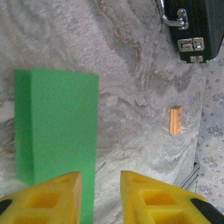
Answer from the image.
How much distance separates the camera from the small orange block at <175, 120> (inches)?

~15.6 in

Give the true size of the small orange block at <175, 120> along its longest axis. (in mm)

~63 mm

